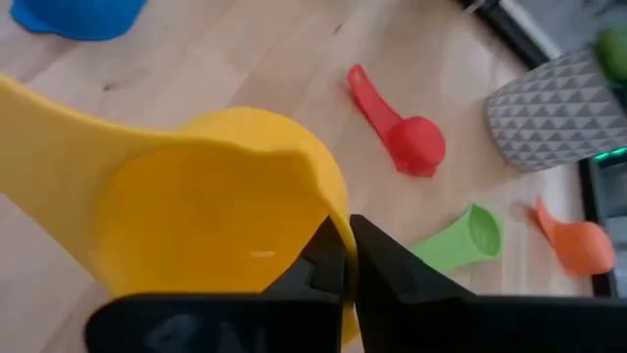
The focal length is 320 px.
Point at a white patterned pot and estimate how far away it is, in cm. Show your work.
Location: (555, 114)
Edge pixels: (533, 69), (575, 160)
Size in the image = √((575 - 533)² + (160 - 69)²) = 100 px
Actual size ≈ 12.5 cm
Distance from the camera = focal length · actual size / size in the image = 320 · 12.5 / 100 = 40.0 cm
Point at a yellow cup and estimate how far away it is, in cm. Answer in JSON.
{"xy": [186, 210], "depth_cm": 11.9}
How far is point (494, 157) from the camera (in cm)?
42.2
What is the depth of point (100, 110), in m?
0.193
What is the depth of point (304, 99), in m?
0.282
